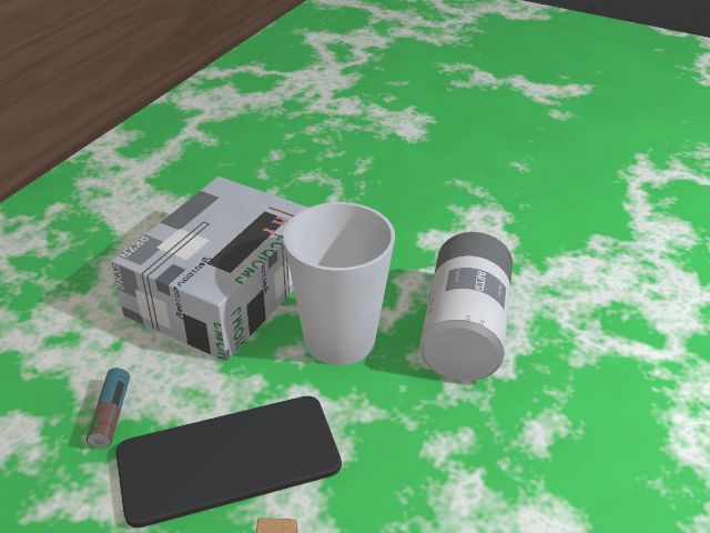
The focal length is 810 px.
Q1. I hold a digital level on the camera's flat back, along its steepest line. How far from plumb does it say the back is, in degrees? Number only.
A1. 40

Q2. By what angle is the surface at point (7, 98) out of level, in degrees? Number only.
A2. 90

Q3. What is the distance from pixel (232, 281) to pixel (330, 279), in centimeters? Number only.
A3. 9.9

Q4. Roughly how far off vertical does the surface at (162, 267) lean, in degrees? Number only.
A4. 90

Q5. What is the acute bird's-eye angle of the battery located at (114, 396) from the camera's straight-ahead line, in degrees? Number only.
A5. 0

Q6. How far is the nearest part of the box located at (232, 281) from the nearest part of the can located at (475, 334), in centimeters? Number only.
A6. 11.2

